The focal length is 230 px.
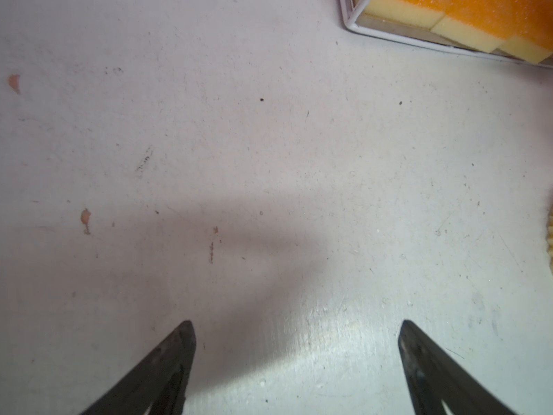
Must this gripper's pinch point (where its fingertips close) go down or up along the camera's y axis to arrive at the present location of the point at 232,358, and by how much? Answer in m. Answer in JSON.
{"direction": "down", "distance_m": 0.024}

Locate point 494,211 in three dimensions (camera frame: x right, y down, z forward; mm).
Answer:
(192, 4, 188)

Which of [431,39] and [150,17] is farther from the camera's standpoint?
[431,39]

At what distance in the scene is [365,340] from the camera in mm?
144

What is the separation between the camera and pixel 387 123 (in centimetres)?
16.5

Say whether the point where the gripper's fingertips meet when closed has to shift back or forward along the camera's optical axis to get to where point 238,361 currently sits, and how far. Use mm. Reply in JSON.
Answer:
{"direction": "forward", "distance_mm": 30}

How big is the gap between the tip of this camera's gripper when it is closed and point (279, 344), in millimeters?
42

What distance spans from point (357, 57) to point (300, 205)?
11.3 centimetres

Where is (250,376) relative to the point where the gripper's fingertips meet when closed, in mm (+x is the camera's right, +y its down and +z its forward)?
(-21, 33, 30)

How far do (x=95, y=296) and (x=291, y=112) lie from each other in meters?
0.134

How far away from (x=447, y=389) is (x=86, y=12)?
20.7 centimetres

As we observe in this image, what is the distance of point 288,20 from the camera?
15.2cm

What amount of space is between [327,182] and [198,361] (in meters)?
0.115

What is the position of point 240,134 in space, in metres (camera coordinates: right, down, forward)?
(-0.020, -0.040, 0.136)

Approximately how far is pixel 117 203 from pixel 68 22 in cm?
8.5

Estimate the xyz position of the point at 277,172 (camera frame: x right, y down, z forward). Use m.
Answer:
(0.001, -0.020, 0.140)

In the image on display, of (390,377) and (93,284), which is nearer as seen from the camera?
(93,284)

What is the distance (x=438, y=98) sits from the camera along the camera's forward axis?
0.182 m

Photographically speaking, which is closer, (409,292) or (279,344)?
(279,344)

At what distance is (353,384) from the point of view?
13.9 centimetres

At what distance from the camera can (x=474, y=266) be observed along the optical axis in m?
0.175

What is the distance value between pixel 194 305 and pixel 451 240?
0.612 ft

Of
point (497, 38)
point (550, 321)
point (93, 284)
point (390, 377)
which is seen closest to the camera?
point (93, 284)

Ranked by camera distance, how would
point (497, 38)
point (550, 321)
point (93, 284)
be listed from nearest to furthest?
1. point (93, 284)
2. point (497, 38)
3. point (550, 321)

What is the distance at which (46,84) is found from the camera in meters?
0.115

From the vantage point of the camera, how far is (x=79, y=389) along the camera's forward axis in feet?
0.352

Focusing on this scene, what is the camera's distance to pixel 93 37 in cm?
12.2
